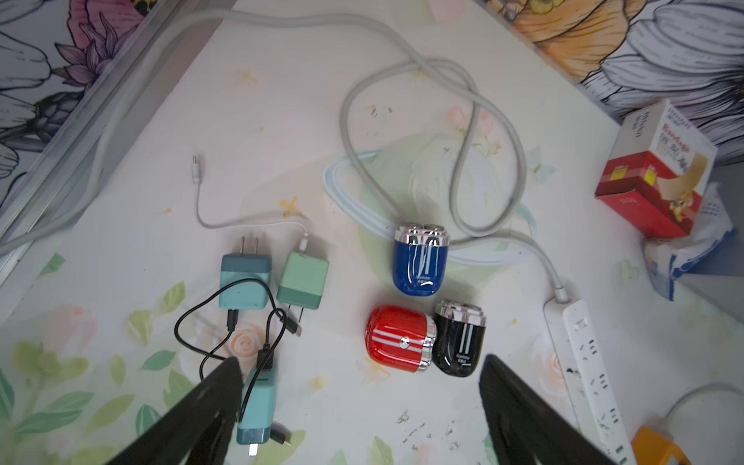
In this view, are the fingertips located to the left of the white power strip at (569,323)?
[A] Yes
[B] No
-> [A] Yes
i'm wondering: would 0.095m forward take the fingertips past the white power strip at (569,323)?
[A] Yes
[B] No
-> [B] No
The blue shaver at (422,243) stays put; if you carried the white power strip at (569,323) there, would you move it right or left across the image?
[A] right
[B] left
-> [B] left
